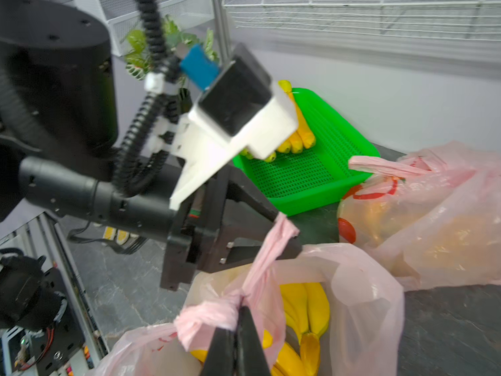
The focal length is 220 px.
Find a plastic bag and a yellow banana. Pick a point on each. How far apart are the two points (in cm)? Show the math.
Plastic bag: at (444, 217), depth ≈ 26.9 cm
Yellow banana: at (318, 319), depth ≈ 30.3 cm
Gap across the image ≈ 19.2 cm
Depth gap = 30.3 - 26.9 = 3.4 cm
Total distance = √(gap across the image² + depth gap²) = √(19.2² + 3.4²) = 19.5 cm
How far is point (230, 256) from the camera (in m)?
0.170
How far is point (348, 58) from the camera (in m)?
0.536
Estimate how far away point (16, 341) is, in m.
0.390
